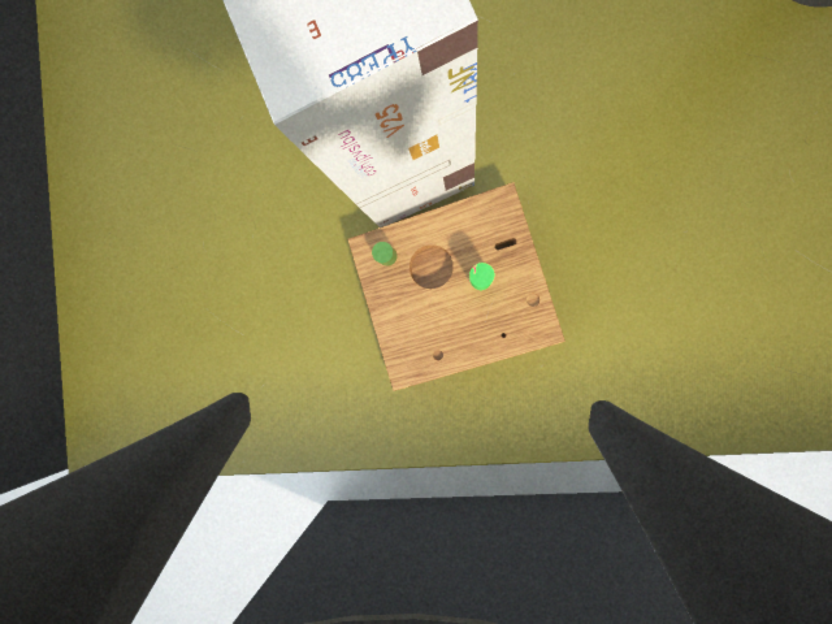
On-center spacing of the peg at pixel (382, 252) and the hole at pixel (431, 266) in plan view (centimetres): 4.0
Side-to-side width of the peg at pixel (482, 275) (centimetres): 1.9
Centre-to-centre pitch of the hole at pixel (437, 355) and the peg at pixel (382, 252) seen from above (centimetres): 9.7
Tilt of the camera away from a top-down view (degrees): 8
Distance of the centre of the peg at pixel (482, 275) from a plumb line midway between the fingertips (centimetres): 6.3
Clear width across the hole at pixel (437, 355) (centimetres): 0.9
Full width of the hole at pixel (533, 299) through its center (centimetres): 1.1
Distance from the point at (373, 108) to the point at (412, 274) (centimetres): 18.7
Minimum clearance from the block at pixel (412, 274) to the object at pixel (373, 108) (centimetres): 0.8
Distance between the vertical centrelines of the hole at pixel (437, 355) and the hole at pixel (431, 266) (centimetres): 7.6
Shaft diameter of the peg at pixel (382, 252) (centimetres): 1.8
